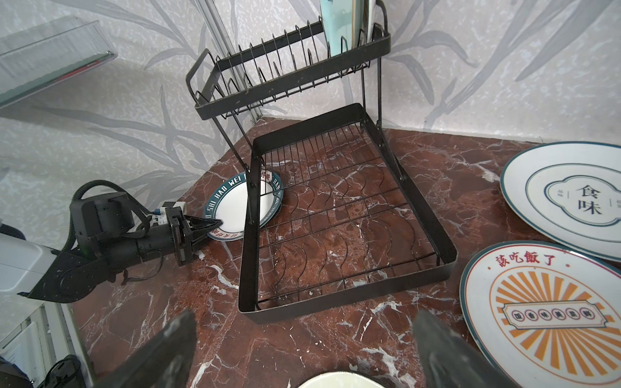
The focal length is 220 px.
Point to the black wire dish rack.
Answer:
[346,299]

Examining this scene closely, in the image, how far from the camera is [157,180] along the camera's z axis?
2.142 feet

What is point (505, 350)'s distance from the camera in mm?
241

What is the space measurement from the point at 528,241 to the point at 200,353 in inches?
19.59

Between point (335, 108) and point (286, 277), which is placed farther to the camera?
point (335, 108)

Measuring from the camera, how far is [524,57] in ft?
1.202

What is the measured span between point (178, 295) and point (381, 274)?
37.9 centimetres

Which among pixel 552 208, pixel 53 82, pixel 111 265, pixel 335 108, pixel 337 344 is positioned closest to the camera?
pixel 337 344

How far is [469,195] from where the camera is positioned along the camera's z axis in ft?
1.231

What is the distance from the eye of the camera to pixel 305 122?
0.553 m

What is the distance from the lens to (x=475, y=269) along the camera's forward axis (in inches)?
11.47

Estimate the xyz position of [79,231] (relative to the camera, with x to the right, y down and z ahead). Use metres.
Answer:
(-0.344, 0.053, 0.335)

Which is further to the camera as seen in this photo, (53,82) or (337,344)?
(53,82)

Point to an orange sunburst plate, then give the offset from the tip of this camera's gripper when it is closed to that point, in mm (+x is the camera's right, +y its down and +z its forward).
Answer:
(544, 309), offset (281, 74, 159)

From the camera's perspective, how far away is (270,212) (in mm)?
459

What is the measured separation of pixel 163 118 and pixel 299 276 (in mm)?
577

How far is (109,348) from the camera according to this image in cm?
39.7

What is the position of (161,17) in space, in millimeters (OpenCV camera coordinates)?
(-369, -433, 569)

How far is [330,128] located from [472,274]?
41.3cm
